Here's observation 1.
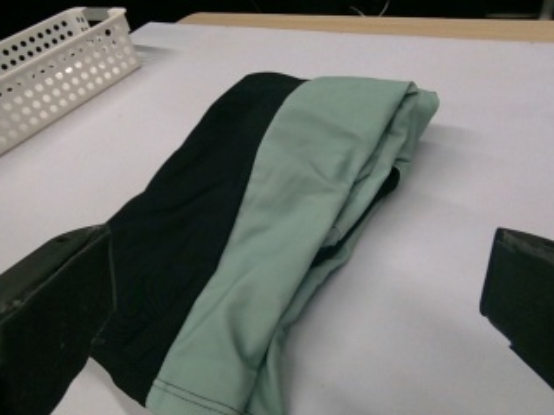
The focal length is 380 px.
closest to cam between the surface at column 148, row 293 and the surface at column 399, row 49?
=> the surface at column 148, row 293
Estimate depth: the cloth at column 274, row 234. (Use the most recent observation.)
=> 0.21 m
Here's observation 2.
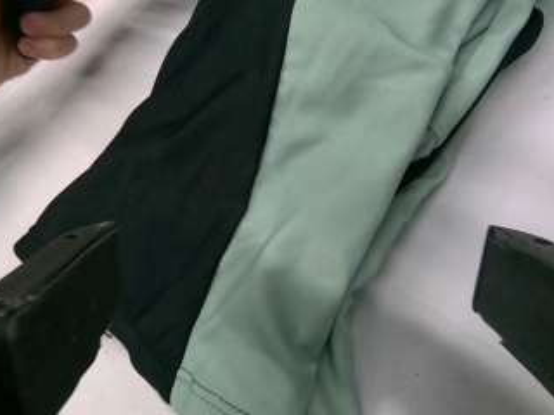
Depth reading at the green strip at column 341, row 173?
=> 0.13 m
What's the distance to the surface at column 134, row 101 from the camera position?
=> 0.26 m
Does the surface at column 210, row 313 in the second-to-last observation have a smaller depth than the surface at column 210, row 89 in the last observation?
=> no
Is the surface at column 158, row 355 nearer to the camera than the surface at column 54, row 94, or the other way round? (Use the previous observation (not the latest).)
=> the surface at column 158, row 355
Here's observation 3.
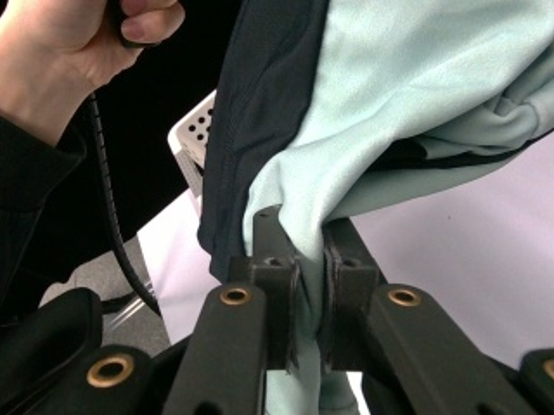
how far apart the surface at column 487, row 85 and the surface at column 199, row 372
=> 0.09 m
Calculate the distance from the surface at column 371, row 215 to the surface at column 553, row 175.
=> 0.13 m
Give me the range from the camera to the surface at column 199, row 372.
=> 0.05 m
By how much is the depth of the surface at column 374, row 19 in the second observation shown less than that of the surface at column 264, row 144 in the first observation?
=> 0.09 m
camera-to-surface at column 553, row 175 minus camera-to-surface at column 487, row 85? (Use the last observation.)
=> 0.19 m
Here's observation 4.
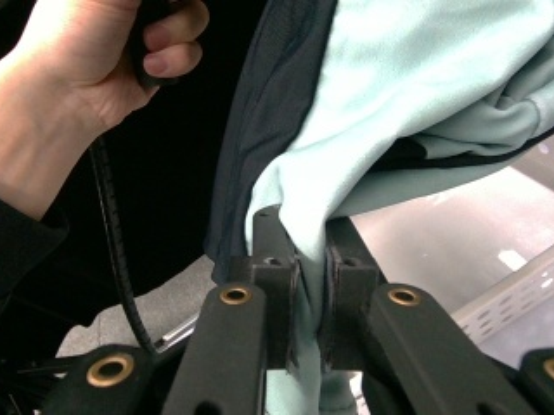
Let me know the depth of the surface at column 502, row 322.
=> 0.24 m
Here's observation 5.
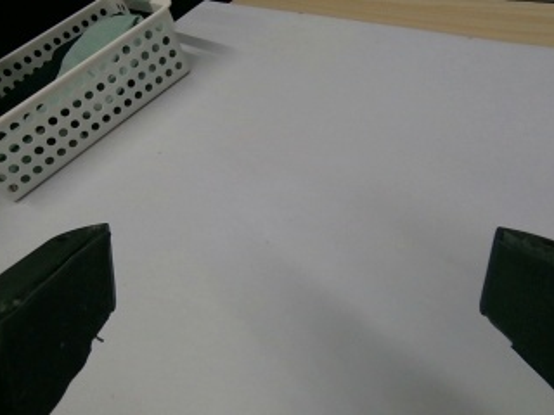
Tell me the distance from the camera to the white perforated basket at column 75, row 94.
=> 0.35 m
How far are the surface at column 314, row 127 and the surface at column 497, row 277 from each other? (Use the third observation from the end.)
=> 0.20 m
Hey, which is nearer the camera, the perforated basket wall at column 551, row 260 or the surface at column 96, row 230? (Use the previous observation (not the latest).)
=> the perforated basket wall at column 551, row 260
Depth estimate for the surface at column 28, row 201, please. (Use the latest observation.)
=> 0.36 m
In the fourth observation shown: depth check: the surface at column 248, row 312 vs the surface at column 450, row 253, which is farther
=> the surface at column 450, row 253
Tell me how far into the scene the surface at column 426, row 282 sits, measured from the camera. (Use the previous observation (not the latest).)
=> 0.30 m
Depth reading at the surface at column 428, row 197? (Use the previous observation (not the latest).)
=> 0.34 m
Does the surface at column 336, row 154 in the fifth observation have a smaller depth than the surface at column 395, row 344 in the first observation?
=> no
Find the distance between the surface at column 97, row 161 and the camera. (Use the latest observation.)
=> 0.37 m
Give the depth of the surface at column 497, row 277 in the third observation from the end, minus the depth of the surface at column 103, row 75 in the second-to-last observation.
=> 0.07 m
